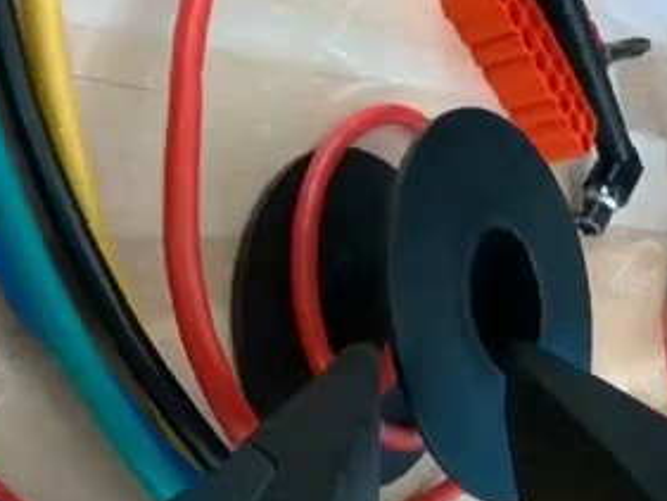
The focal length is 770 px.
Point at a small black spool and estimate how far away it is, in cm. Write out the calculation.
Location: (485, 255)
Edges: (463, 111), (515, 499)
Apparent size = √((515 - 463)² + (499 - 111)²) = 391 px
Real size ≈ 6.2 cm
Distance = focal length · real size / apparent size = 770 · 6.2 / 391 = 12.2 cm
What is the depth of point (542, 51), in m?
0.198
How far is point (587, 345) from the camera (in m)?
0.143
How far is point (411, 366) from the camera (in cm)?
10.5
